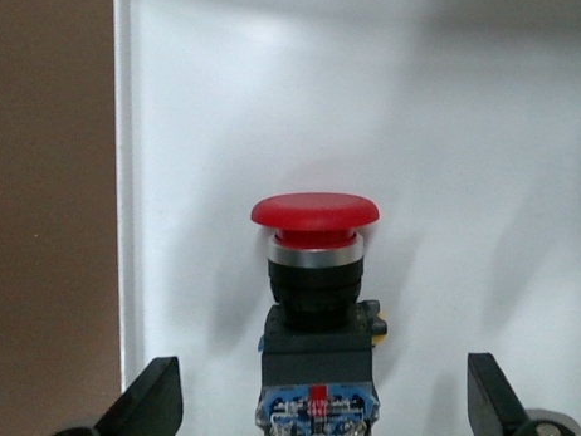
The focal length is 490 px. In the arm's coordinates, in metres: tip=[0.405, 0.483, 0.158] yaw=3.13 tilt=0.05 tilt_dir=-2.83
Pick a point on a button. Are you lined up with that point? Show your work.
Button: at (312, 297)
Spot straight below the gripper: (324, 363)
Gap right in the image ≈ -0.002 m
Gap up in the image ≈ 0.030 m
Image right, in the arm's axes = (cos(yaw), sin(yaw)) = (cos(3.13), sin(3.13)) = (-1.000, 0.012)
Image up, in the arm's axes = (-sin(yaw), cos(yaw)) = (-0.012, -1.000)
Move = gap right × image right + gap up × image up = -0.002 × (-1.000, 0.012) + 0.030 × (-0.012, -1.000) = (0.002, -0.030) m
Target = tip + move = (0.405, 0.483) + (0.002, -0.030) = (0.407, 0.453) m
Distance to move = √(0.002² + (-0.030)²) = 0.030 m
Lined up (within 0.02 m)? 0.030 ≥ 0.02, so no
